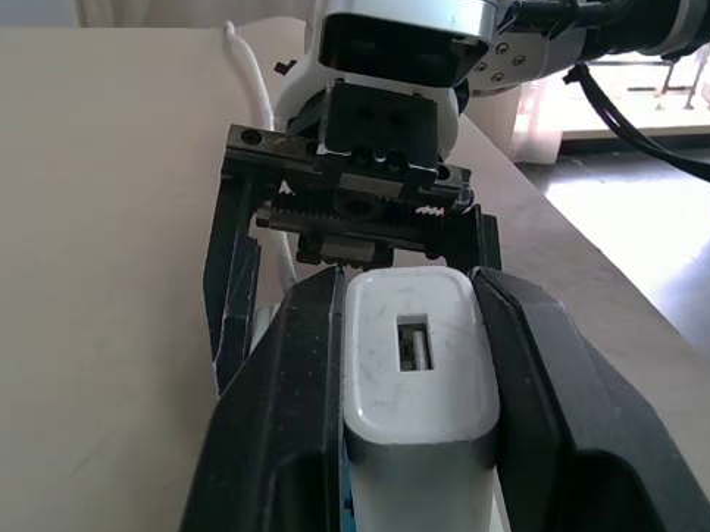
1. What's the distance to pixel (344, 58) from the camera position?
approximately 155 mm
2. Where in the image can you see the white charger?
(416, 404)
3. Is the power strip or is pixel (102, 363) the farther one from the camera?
This photo doesn't show any power strip.
